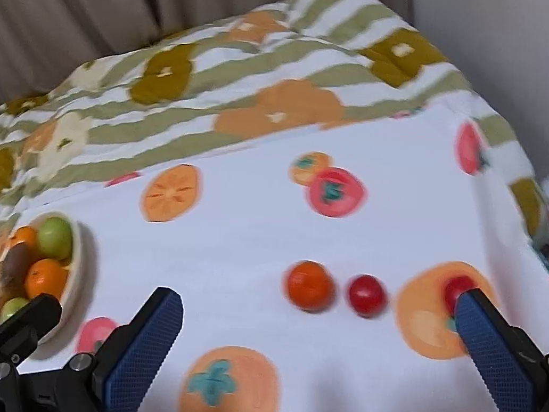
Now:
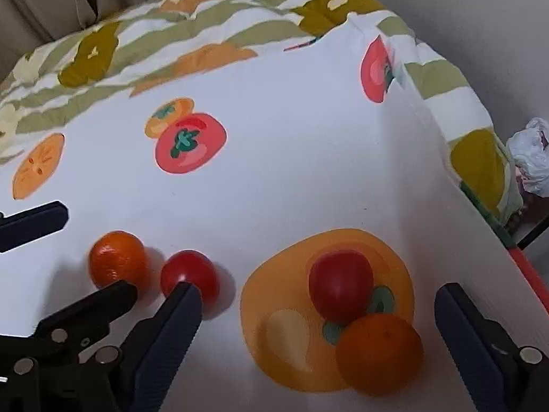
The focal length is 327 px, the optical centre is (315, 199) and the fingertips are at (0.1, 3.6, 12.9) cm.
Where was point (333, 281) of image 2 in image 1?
[455, 293]
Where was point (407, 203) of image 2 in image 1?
[497, 249]
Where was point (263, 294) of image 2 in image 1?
[410, 301]
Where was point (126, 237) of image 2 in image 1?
[317, 266]
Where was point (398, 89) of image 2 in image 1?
[488, 170]
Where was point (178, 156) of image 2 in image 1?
[329, 203]
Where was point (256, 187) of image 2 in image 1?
[397, 231]
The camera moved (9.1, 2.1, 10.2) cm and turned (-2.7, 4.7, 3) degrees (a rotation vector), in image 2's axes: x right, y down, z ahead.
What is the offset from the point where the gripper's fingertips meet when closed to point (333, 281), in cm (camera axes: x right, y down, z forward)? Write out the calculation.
Match in image 1: (455, 293)
Lens distortion: too large to triangulate
Depth ≈ 14.2 cm
Right of the camera = (x - centre x) * depth / focal length = (333 - 315) * 14.2 / 327 = 0.8 cm
Down from the camera = (y - centre y) * depth / focal length = (281 - 199) * 14.2 / 327 = 3.6 cm
From the fingertips = (right, down, depth) - fingertips = (0.8, 3.6, 14.2) - (0.1, 3.6, 12.9) = (0.7, 0.0, 1.3) cm
Is that point where the fingertips would close? maybe
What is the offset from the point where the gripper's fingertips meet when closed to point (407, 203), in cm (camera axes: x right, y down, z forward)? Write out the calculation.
Match in image 1: (497, 249)
Lens distortion: too large to triangulate
Depth ≈ 15.8 cm
Right of the camera ≈ 4.6 cm
Down from the camera ≈ 0.2 cm
From the fingertips = (right, down, depth) - fingertips = (4.6, 0.2, 15.8) - (0.1, 3.6, 12.9) = (4.5, -3.4, 2.9) cm
Is that point where the fingertips would close? no
